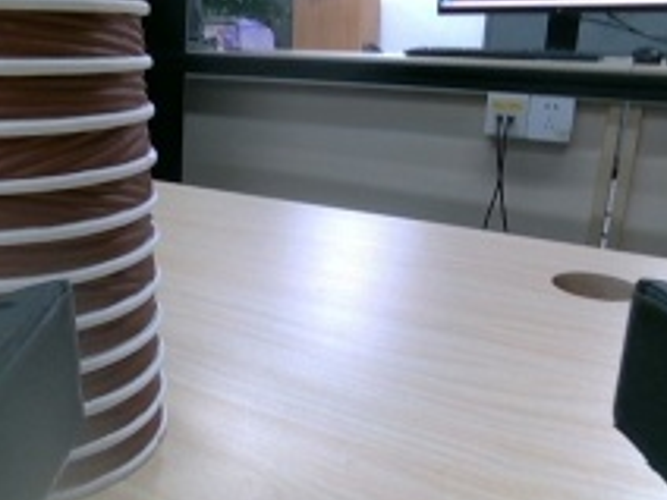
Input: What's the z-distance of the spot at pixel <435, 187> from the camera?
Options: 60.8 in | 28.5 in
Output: 60.8 in
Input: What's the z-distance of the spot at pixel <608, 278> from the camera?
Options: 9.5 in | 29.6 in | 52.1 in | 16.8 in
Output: 16.8 in
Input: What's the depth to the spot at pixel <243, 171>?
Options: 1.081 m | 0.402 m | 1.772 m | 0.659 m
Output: 1.772 m
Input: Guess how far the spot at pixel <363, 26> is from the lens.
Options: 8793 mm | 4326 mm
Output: 4326 mm
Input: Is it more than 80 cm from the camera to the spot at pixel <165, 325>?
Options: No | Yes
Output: No
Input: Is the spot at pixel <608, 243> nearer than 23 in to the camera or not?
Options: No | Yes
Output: No
